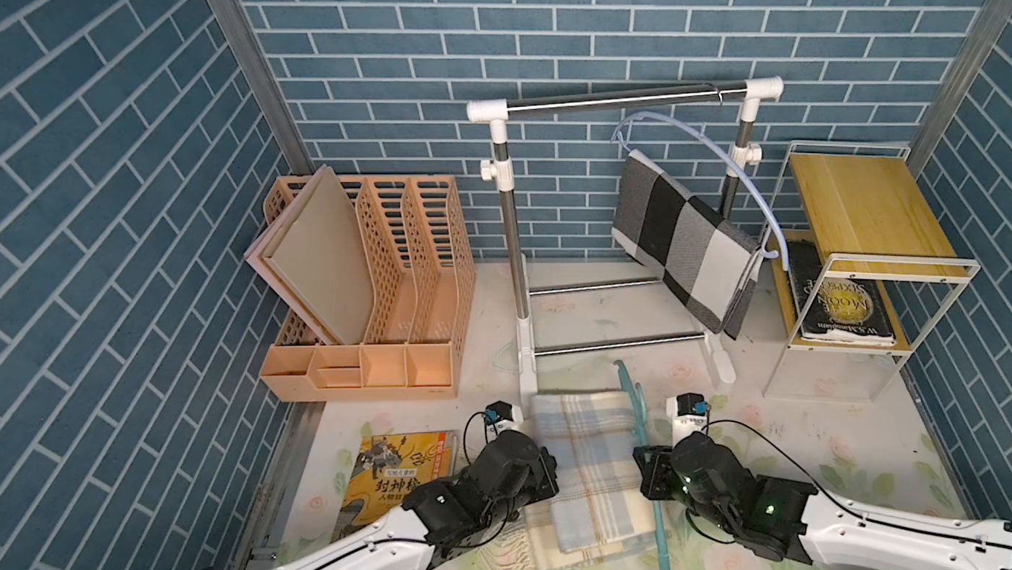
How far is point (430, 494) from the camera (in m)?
0.608
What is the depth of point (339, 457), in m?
0.940
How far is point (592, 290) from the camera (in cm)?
115.4
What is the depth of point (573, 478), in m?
0.814
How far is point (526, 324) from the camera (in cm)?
106.4
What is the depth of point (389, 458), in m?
0.922
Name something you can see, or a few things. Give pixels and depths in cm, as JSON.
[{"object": "beige flat board", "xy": [322, 267], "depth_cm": 103.6}, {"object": "white steel clothes rack", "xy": [526, 348], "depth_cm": 103.2}, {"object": "orange plastic file organizer", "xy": [418, 289], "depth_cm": 104.2}]
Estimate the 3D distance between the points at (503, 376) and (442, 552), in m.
0.495
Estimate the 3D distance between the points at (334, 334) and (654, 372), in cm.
59.6
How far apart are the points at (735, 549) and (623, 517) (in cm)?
20.1
